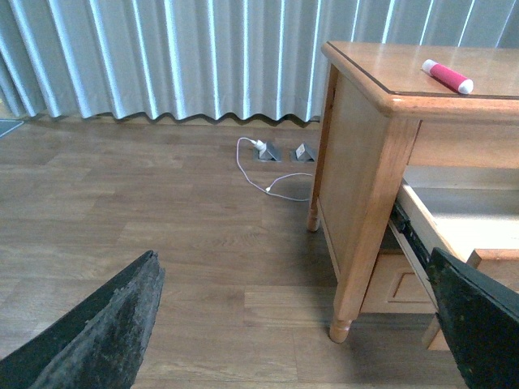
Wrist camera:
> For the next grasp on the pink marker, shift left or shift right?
Right
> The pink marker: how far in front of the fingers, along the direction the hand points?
Roughly 29.2 centimeters
